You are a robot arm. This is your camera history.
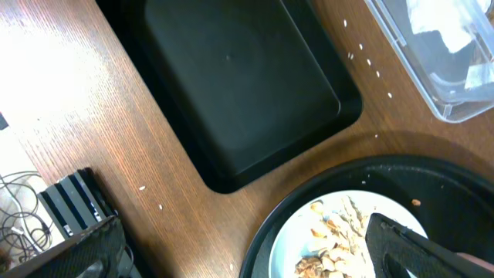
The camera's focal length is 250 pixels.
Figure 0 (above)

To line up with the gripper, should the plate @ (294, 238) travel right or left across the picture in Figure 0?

left

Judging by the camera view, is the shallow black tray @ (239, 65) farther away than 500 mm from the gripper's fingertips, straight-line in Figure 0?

no

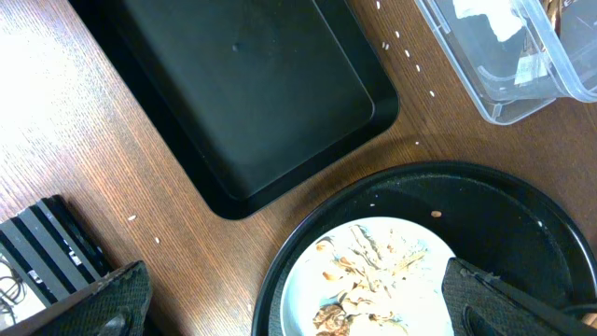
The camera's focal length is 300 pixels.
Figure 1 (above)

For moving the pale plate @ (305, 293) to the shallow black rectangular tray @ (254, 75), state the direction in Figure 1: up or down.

up

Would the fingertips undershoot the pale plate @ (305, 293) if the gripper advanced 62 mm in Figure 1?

yes

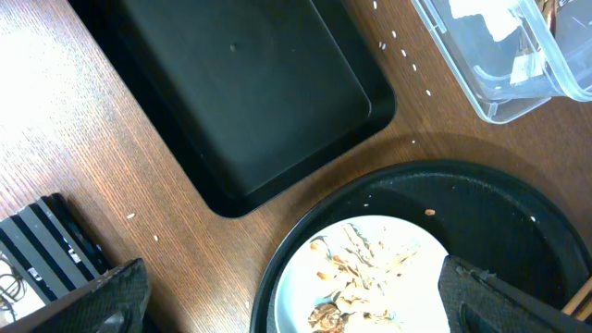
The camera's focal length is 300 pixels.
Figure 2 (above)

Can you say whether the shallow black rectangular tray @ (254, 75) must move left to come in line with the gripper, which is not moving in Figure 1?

no

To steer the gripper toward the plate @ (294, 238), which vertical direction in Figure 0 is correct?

down

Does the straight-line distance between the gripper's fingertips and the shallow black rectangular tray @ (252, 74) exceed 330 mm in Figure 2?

no

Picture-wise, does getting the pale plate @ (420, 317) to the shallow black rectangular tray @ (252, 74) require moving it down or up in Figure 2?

up

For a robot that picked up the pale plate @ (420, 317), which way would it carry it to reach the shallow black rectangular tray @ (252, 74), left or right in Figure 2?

left

